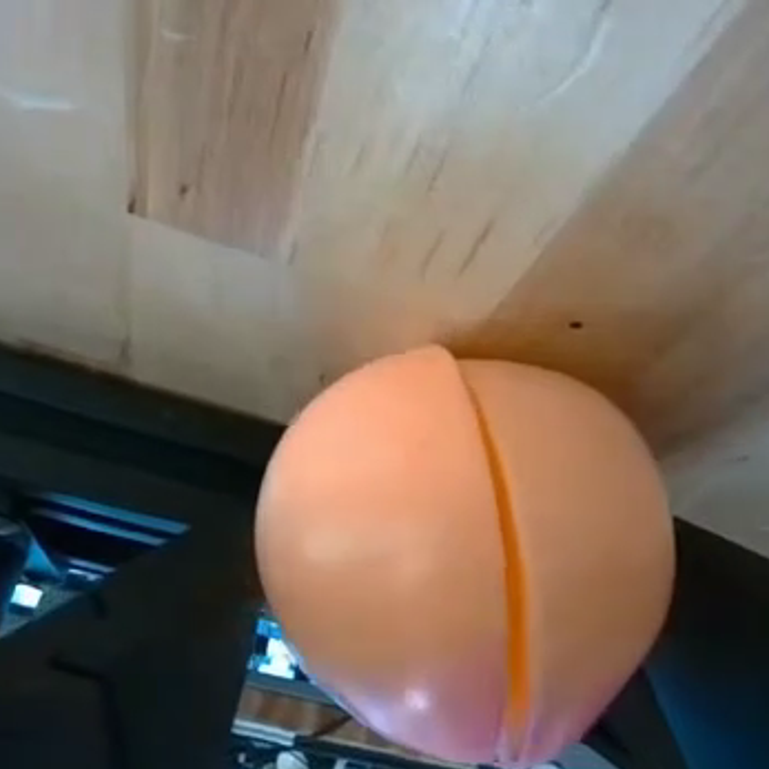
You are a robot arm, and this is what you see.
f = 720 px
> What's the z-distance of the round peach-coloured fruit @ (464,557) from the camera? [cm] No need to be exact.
8 centimeters.
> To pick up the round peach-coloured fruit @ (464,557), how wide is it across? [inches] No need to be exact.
2 inches.
